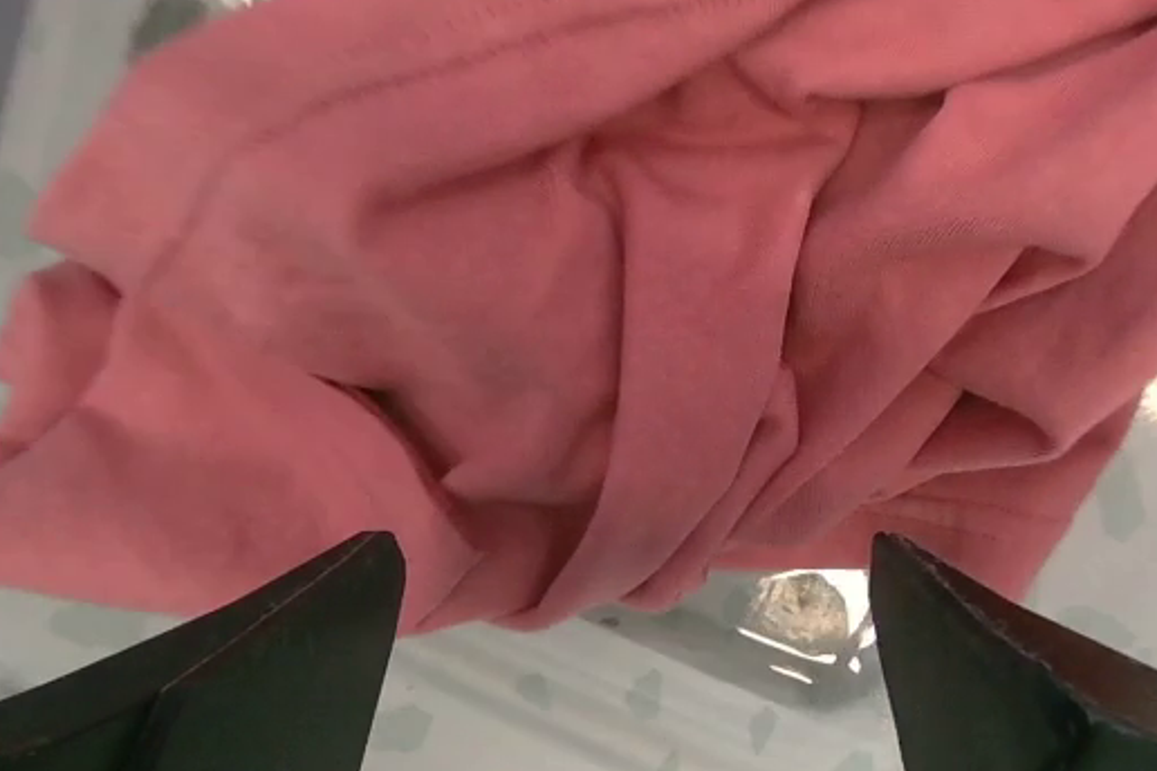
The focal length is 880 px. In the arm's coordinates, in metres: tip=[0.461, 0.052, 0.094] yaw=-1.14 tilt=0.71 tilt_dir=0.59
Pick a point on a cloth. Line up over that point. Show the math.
Cloth: pixel (673, 218)
Going straight down, the gripper lands at: (642, 529)
Error right in the picture: about 0.005 m
Error up in the picture: about 0.055 m
Picture right, in the arm's axes = (cos(yaw), sin(yaw)) = (cos(-1.14), sin(-1.14)) = (0.418, -0.909)
Picture up, in the arm's axes = (-sin(yaw), cos(yaw)) = (0.909, 0.418)
Move = error right * picture right + error up * picture up = 0.005 * (0.418, -0.909) + 0.055 * (0.909, 0.418) = (0.052, 0.018) m
Target = tip + move = (0.461, 0.052) + (0.052, 0.018) = (0.513, 0.070) m
Distance to move = sqrt(0.052^2 + 0.018^2) = 0.055 m
Lined up already (within 0.02 m)? 0.055 >= 0.02, so no
